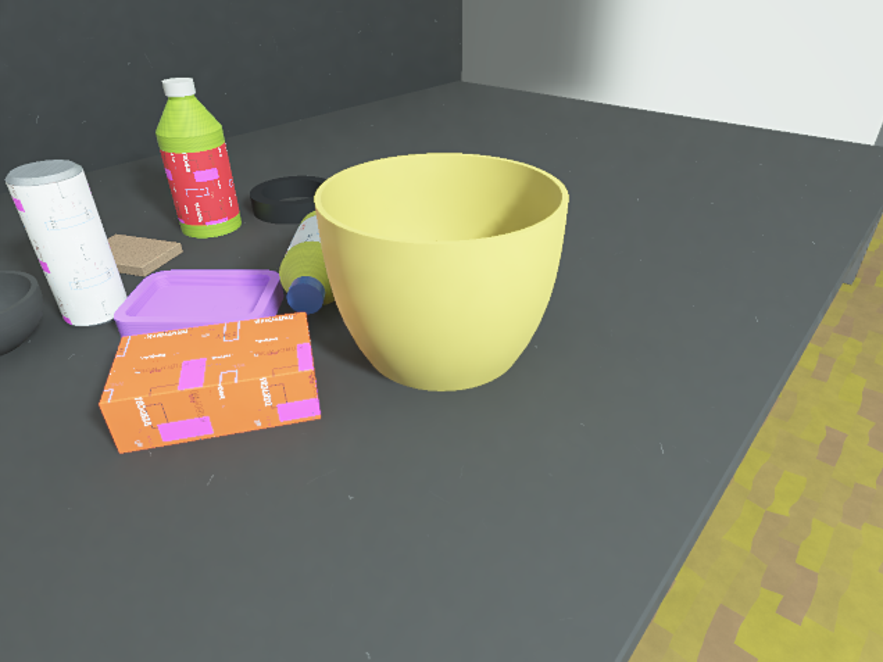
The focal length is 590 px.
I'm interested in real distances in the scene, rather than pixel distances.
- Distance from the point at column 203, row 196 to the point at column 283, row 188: 136 millimeters
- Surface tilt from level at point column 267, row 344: 0°
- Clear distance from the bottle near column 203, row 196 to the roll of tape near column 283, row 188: 18 millimeters
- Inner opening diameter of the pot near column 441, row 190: 170 millimeters
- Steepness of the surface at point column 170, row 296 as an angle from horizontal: 0°
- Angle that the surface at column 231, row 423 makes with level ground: 90°
